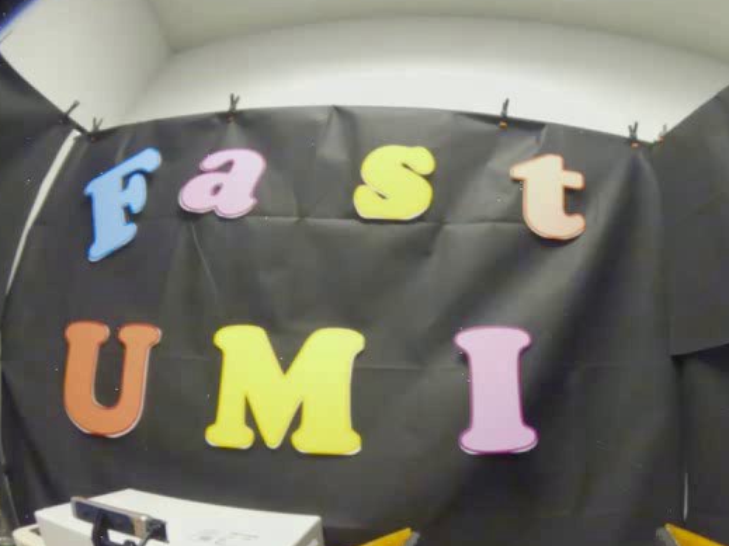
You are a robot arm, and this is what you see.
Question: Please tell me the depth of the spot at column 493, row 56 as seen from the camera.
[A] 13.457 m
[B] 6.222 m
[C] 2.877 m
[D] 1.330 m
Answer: D

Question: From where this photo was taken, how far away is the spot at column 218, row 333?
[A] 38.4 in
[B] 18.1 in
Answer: A

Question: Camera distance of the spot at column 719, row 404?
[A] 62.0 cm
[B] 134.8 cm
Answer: A

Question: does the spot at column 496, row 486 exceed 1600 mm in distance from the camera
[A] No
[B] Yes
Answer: A

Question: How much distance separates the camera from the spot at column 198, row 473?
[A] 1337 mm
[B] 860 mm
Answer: B

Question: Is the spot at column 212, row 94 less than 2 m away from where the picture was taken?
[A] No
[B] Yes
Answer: B

